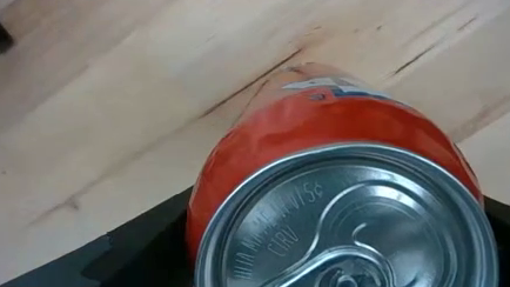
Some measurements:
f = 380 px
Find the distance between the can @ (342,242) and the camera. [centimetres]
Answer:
7.2 centimetres
